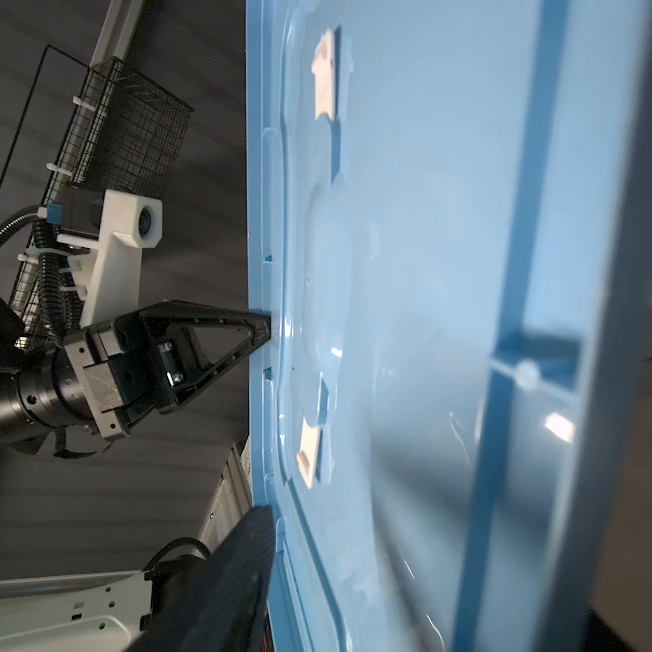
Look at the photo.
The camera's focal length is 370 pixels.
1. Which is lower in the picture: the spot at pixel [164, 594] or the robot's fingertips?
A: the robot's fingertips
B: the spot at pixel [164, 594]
B
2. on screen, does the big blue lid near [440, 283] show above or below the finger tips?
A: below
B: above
B
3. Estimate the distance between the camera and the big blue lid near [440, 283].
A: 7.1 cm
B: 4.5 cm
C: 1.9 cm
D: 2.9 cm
A
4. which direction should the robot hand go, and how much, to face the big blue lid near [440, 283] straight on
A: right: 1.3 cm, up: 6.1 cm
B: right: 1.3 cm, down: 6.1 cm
A
